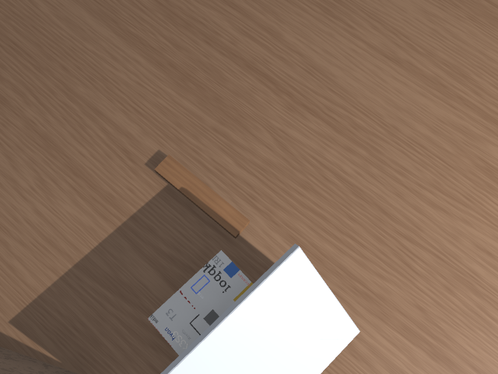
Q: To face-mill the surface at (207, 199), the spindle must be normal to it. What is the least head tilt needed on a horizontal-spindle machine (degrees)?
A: about 90°
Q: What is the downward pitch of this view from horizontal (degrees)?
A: about 71°
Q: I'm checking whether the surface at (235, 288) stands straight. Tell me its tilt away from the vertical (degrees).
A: about 90°
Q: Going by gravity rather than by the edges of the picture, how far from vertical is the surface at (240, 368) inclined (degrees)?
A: about 49°
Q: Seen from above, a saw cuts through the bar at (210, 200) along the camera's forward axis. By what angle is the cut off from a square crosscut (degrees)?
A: about 40°
